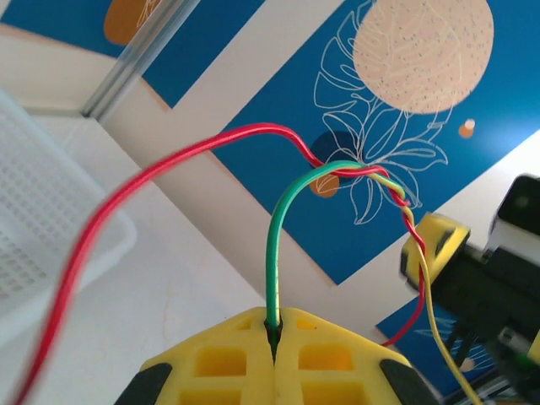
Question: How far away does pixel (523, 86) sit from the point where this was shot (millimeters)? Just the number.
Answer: 582

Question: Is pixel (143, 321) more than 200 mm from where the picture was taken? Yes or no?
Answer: yes

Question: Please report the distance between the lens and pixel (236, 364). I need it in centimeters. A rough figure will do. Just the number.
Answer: 7

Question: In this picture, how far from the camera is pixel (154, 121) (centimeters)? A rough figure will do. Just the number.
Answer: 73

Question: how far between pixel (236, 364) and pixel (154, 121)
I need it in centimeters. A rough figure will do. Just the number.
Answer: 73

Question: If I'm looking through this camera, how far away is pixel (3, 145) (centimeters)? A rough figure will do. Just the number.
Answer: 38

